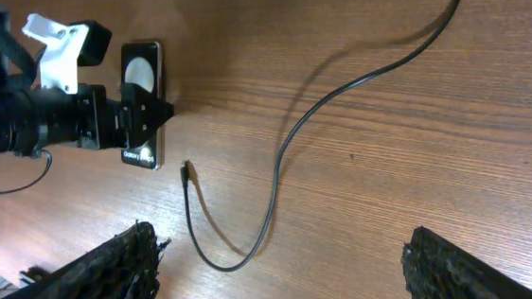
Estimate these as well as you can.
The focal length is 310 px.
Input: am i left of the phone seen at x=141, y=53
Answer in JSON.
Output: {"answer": false}
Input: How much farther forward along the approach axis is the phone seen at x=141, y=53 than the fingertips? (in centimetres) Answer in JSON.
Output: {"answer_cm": 32.4}
